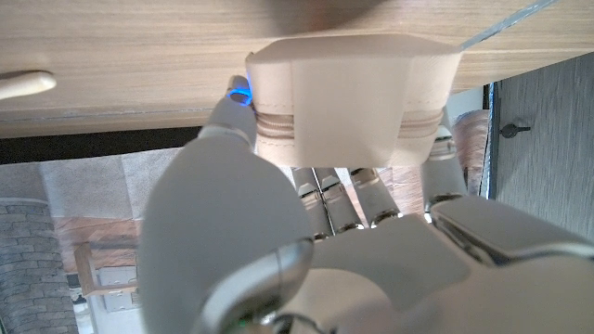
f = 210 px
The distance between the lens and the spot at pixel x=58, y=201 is 635 millimeters.
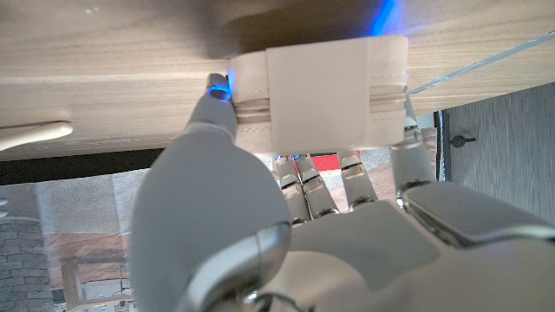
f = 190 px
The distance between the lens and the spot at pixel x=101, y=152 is 646 millimeters.
